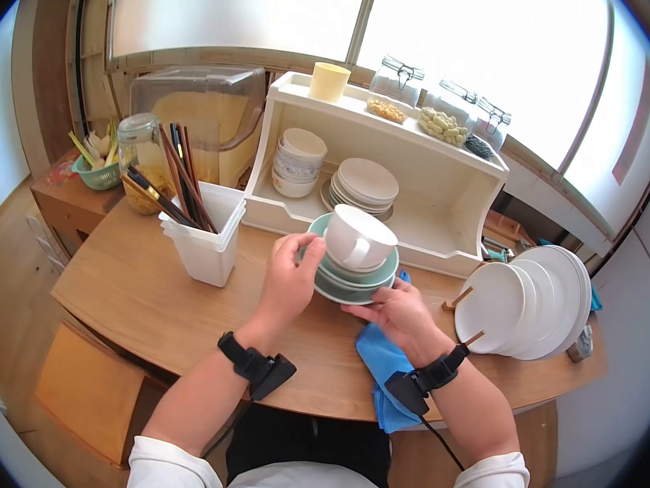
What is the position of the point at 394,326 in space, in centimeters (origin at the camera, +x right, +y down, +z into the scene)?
(9.3, 10.8, 31.1)

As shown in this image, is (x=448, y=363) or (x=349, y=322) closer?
(x=448, y=363)

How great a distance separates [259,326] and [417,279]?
389 mm

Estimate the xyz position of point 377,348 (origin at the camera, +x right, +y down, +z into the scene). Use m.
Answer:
(0.084, 0.167, 0.370)

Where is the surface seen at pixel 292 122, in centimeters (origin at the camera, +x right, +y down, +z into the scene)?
(-8.4, -32.2, 60.5)

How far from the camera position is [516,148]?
22.63 inches

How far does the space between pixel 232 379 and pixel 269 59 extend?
2.316 feet

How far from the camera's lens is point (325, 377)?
34.9 centimetres

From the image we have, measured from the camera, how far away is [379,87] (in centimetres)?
44.6

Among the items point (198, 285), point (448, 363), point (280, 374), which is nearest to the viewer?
point (448, 363)

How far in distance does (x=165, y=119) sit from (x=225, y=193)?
357mm

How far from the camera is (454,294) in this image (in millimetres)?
506

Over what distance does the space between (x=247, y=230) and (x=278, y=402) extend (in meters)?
0.35

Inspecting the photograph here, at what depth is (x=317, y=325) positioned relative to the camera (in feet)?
1.33

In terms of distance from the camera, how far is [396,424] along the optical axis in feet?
0.97

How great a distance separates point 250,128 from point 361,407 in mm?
595

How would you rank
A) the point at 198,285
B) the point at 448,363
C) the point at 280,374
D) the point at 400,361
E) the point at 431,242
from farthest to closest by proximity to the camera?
the point at 431,242
the point at 198,285
the point at 400,361
the point at 280,374
the point at 448,363

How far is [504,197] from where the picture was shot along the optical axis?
854mm

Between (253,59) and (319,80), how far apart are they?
270 mm

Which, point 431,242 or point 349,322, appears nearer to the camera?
point 349,322

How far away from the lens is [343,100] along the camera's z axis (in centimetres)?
48.4

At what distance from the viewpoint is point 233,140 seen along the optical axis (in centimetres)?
47.3

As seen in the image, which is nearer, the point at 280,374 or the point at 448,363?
the point at 448,363
